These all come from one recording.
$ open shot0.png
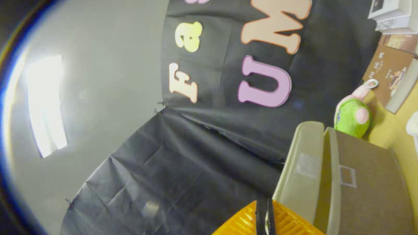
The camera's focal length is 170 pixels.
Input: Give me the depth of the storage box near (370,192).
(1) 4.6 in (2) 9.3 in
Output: (1)
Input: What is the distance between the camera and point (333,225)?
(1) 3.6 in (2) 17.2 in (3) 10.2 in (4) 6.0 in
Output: (1)
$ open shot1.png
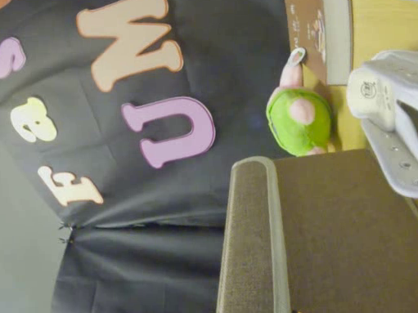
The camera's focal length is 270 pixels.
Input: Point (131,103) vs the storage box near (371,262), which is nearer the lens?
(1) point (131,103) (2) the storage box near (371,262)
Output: (2)
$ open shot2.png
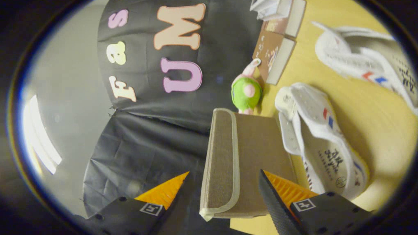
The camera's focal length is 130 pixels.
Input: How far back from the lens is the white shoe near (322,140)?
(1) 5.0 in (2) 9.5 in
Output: (1)
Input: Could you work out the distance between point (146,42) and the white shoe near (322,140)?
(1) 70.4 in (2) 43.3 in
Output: (2)
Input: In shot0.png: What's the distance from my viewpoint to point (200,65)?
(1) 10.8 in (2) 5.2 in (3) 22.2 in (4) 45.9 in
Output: (4)
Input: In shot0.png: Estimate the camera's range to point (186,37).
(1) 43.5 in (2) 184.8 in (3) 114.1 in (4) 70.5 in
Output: (1)
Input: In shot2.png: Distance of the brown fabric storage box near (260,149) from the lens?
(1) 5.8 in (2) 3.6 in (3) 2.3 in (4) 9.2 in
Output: (4)
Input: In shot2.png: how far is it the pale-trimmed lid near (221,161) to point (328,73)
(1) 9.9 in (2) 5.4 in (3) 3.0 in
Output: (1)
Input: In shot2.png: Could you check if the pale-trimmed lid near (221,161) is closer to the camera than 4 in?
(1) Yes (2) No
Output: (2)
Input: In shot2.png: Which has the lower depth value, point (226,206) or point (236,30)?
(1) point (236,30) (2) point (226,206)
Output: (2)
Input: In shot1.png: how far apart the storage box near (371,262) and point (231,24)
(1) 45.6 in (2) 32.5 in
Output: (2)
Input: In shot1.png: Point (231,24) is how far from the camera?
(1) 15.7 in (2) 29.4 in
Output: (2)
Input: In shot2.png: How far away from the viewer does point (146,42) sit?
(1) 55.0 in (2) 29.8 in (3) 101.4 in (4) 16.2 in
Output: (2)
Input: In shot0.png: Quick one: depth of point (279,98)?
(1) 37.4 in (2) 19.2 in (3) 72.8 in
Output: (1)
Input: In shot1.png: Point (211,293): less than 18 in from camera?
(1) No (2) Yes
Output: (1)
